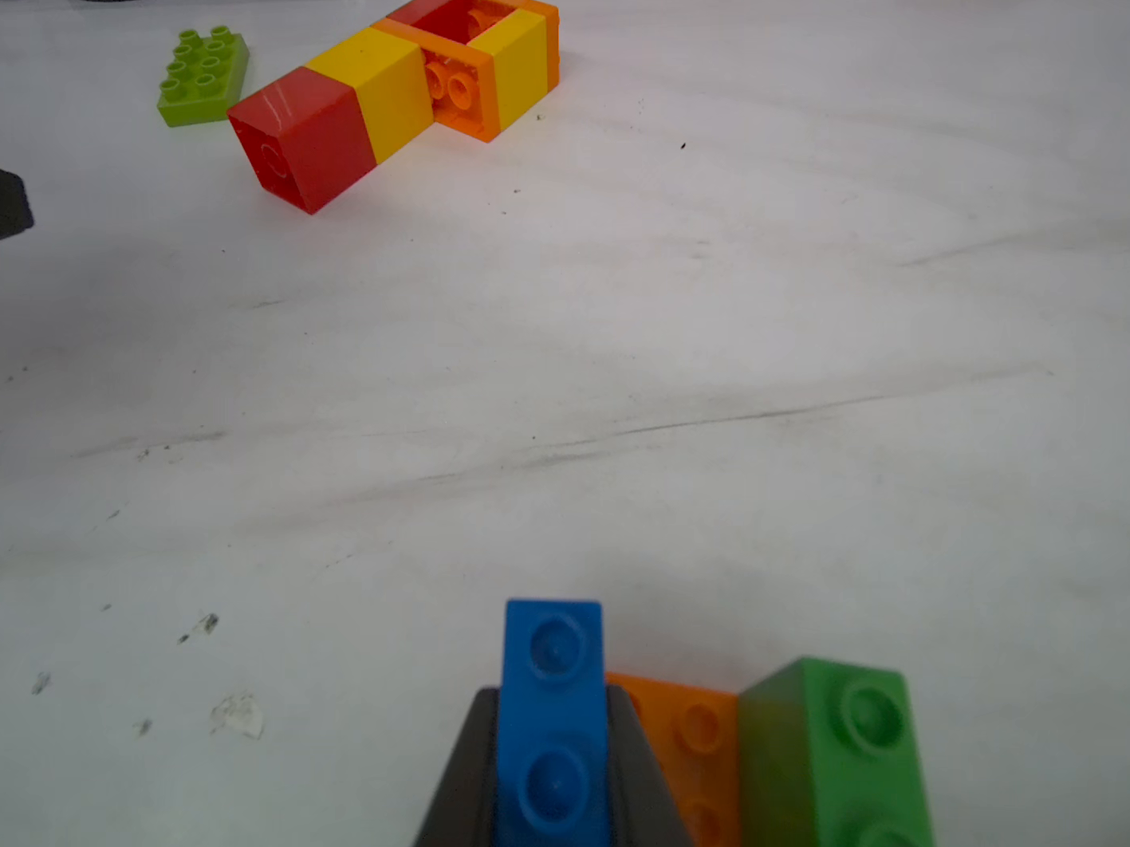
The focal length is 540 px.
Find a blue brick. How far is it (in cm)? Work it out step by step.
Position in the image: (552, 713)
Endpoints: (497, 733), (606, 733)
Apparent size = 606 − 497 = 109 px
Real size ≈ 1.5 cm
Depth = focal length × real size ÷ apparent size = 540 × 1.5 ÷ 109 = 7.4 cm
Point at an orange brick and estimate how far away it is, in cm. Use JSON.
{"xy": [685, 716], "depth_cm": 10.7}
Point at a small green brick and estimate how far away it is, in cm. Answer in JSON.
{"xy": [206, 72], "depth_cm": 25.8}
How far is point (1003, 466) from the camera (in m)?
0.153
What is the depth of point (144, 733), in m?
0.123
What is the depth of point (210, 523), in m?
0.149
